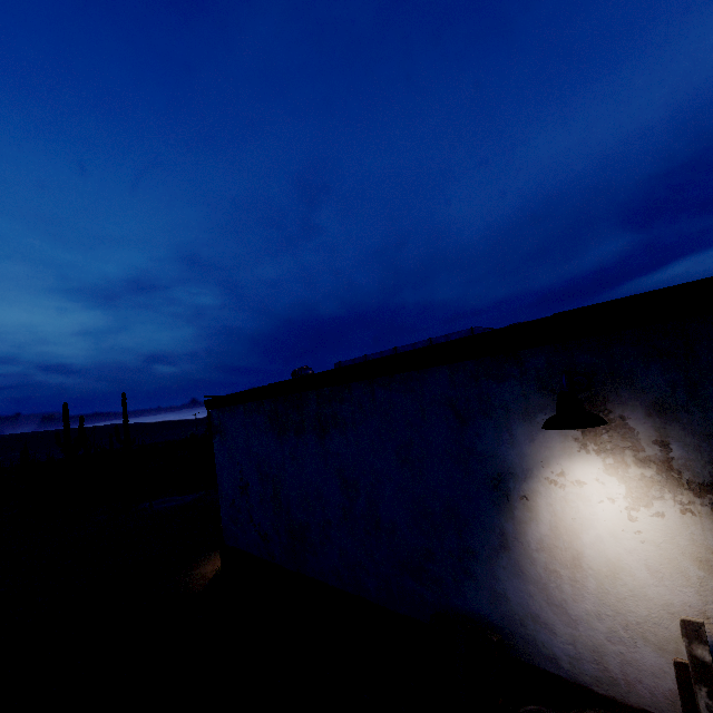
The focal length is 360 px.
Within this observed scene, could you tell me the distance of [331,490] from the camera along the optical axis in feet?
18.8

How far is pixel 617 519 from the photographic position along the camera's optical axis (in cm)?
310

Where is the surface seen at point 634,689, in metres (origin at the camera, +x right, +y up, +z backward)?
(2.38, -2.85, -3.05)

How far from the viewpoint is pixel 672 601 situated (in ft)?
9.39

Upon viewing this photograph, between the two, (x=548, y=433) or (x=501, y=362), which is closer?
(x=548, y=433)

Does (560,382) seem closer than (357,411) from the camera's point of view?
Yes

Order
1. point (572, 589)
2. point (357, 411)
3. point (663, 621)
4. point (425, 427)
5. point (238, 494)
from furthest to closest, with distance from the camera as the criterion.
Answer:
point (238, 494) > point (357, 411) > point (425, 427) > point (572, 589) > point (663, 621)

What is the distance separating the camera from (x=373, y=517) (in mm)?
5098

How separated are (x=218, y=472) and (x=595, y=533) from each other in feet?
25.4

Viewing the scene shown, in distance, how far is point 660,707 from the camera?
2.94 meters

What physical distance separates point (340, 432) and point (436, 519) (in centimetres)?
188

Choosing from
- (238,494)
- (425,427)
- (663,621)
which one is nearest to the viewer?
(663,621)

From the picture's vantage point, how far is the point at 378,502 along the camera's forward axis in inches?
198

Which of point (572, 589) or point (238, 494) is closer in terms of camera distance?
point (572, 589)

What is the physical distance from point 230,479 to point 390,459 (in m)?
4.93

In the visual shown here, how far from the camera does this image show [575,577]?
3.34m

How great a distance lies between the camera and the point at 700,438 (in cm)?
272

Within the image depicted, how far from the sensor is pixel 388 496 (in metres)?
4.90

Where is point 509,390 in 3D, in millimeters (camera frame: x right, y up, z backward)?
(1596, -354, -3715)

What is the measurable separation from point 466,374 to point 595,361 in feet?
4.10

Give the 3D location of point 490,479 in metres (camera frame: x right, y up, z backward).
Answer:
(1.46, -1.34, -3.88)

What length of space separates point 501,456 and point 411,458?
120 centimetres

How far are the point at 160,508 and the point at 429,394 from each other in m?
20.7
